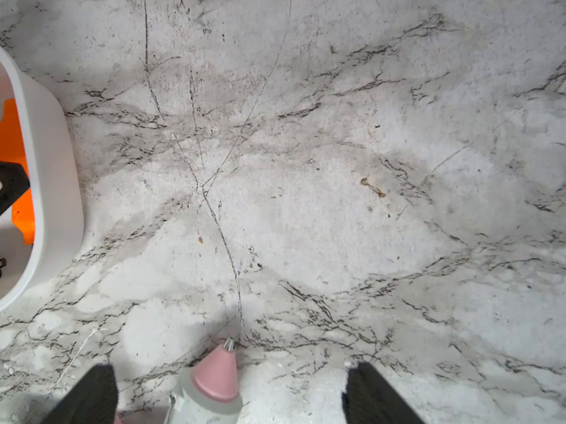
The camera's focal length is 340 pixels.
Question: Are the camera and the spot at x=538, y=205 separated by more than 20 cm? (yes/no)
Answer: Yes

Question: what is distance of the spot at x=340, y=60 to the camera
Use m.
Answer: About 0.242 m

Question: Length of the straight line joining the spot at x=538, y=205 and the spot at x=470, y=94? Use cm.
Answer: About 7.7 cm

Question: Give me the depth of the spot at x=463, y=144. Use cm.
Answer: About 24.2 cm

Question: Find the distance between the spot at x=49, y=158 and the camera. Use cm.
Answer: About 19.3 cm

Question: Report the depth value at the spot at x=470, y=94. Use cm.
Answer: About 24.3 cm

